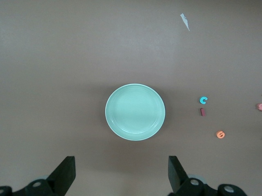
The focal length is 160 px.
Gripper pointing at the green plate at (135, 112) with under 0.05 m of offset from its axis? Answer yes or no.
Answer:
yes
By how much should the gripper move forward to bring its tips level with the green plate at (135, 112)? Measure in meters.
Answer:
The green plate at (135, 112): 0.380 m.
